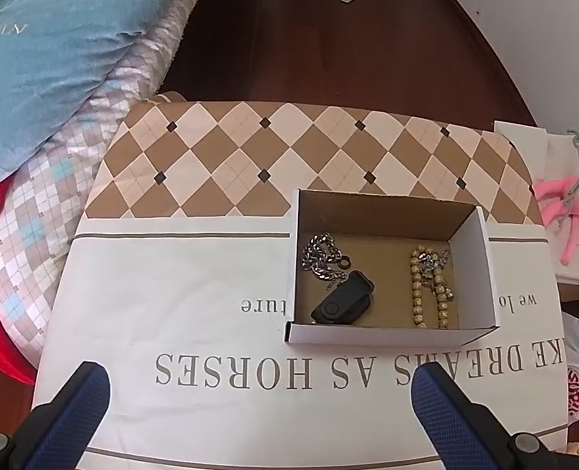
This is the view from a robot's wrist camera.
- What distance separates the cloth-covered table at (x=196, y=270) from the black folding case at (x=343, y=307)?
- 15.3 centimeters.
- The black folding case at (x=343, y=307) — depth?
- 28.6 centimeters.
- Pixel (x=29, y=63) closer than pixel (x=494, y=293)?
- No.
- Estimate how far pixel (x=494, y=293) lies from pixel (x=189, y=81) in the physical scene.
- 116.1 centimeters.
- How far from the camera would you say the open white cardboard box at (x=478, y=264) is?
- 31.0 centimeters.
